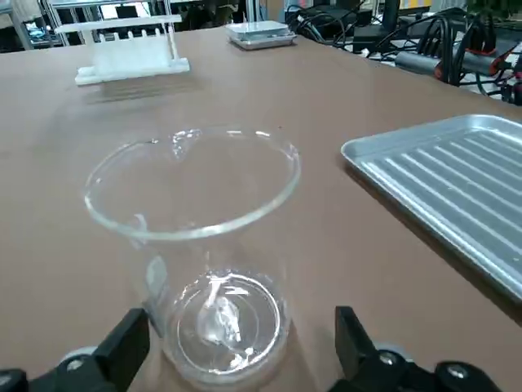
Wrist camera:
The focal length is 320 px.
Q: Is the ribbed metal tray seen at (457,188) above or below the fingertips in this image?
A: above
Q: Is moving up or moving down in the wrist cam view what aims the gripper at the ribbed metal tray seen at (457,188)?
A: up
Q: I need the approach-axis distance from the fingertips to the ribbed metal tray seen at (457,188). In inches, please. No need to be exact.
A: 4
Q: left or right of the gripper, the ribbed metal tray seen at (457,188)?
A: right
